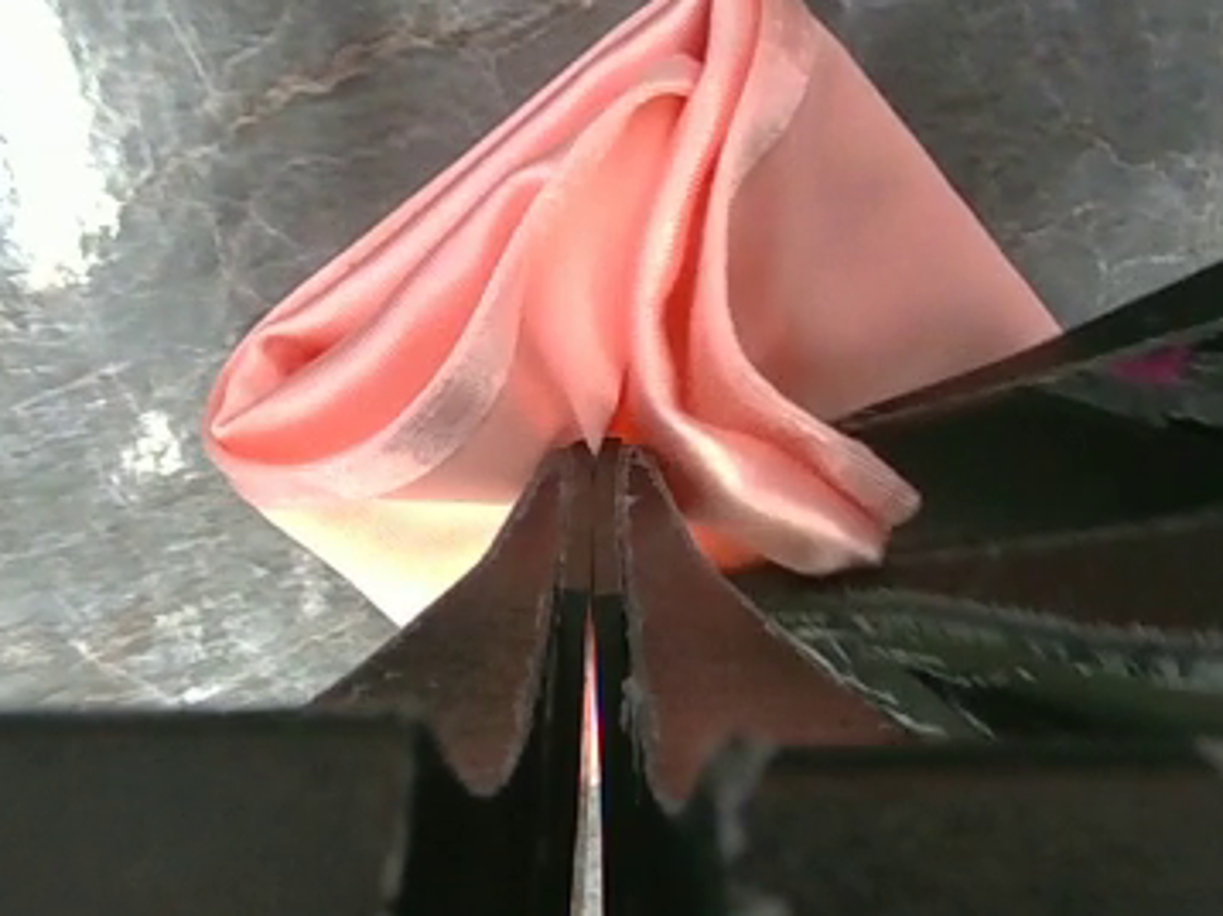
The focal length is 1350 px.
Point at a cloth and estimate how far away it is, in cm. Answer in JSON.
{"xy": [702, 254], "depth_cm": 14.6}
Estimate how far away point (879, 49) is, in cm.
16.3
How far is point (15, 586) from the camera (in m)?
0.170
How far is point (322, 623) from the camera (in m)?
0.181
